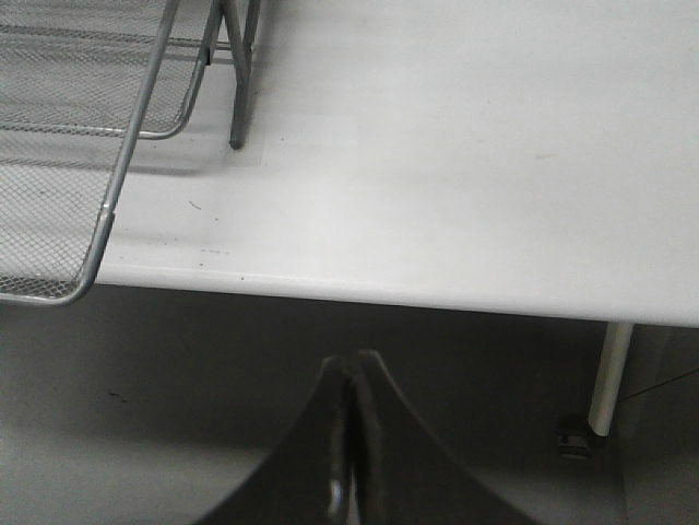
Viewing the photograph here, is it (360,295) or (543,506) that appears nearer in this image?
(360,295)

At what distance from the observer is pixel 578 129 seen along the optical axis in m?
0.432

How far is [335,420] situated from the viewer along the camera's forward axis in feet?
0.277

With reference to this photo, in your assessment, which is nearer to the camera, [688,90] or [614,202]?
[614,202]

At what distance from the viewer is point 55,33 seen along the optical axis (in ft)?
1.520

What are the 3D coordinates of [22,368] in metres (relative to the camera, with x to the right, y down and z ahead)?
(-0.669, 0.244, 1.123)

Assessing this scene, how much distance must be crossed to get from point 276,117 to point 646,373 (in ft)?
2.449

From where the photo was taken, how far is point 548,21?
0.481 meters

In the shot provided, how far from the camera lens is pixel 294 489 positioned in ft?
0.218

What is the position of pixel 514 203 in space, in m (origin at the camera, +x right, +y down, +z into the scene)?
(0.127, -0.034, 0.404)

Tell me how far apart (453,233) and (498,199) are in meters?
0.046

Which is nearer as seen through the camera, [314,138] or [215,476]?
[314,138]

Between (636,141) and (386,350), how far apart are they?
2.504 ft

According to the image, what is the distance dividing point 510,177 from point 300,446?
0.371 metres

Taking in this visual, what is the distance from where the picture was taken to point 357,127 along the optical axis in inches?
17.16

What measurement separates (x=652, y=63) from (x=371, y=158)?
0.256 m

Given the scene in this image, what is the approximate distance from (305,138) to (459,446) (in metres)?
0.805

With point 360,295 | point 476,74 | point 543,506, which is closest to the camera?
point 360,295

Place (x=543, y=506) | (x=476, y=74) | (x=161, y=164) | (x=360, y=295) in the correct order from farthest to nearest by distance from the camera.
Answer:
(x=543, y=506), (x=476, y=74), (x=161, y=164), (x=360, y=295)

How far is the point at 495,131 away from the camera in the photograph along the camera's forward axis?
43.2cm

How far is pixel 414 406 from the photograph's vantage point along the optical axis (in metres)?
1.073

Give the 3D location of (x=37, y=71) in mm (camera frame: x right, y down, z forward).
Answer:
(-256, -147, 450)

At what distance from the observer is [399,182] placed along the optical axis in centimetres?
41.4
